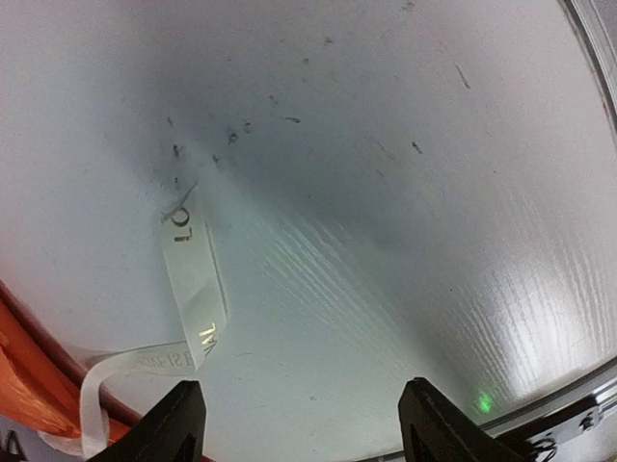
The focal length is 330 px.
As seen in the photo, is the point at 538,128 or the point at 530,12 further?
the point at 538,128

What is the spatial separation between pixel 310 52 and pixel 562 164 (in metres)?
0.111

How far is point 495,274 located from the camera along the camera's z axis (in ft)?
0.460

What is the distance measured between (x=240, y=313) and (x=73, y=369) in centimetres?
23.9

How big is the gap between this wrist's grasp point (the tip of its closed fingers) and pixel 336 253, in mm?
67

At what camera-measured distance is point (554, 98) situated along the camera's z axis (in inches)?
3.72

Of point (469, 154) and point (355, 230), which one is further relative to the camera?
point (355, 230)

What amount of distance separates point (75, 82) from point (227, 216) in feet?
0.310

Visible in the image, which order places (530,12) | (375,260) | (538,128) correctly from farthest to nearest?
(375,260), (538,128), (530,12)

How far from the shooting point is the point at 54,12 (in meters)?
0.096

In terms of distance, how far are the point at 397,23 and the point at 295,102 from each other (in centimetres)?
4.6

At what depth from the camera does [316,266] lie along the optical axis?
0.150 m

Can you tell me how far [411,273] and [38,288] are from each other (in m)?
0.260

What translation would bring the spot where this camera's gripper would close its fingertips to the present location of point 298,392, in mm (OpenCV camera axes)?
(-4, 60, 118)

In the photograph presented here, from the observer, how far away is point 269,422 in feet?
0.807

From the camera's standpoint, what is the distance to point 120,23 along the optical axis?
0.100 metres

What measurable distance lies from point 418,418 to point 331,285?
80mm

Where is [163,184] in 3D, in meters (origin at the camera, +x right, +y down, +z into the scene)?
(-0.061, -0.021, 0.137)

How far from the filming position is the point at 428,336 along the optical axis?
16.7 centimetres

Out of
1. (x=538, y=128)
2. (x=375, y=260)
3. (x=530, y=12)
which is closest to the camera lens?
(x=530, y=12)

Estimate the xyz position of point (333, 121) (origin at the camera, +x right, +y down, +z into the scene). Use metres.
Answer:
(0.011, -0.039, 0.114)

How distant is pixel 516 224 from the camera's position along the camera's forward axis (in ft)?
0.411

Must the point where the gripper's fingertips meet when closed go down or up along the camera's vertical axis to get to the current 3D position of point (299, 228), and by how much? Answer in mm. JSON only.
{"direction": "up", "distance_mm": 52}

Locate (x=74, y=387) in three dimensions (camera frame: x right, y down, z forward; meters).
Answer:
(-0.224, 0.154, 0.250)

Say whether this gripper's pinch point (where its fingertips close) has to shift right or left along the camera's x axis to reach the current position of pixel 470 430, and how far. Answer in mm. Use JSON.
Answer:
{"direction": "right", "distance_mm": 37}

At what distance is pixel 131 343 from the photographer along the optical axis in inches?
8.28
